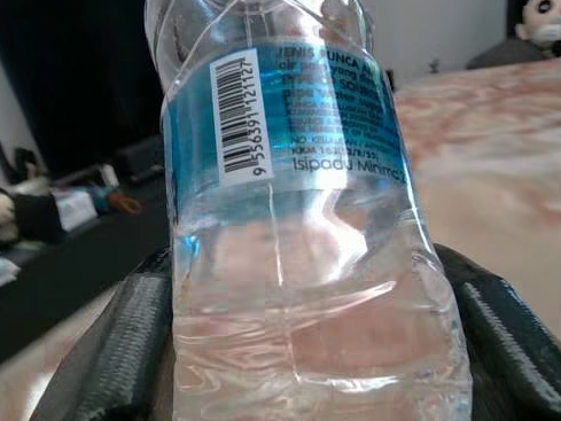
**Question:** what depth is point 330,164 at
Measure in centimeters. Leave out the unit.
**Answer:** 7.9

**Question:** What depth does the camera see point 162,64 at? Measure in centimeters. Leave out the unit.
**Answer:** 10.9

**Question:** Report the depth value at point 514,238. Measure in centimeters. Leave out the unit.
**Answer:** 28.2

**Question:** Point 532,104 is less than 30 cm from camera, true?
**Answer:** no

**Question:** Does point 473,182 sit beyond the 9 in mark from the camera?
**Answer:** yes

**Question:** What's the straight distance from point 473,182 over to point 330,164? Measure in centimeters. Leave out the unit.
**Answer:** 32.1

